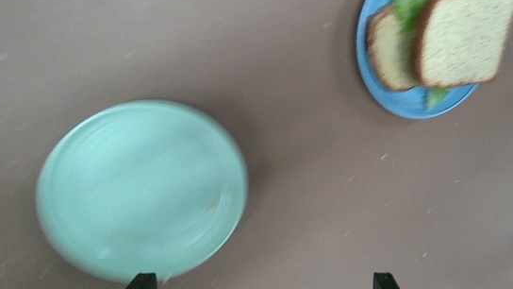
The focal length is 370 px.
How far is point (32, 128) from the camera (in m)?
0.350
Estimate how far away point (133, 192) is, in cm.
39.2
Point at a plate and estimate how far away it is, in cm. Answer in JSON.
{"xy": [142, 185], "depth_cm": 39.4}
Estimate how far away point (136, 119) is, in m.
0.366
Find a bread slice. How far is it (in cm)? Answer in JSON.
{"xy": [463, 24], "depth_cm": 42.5}
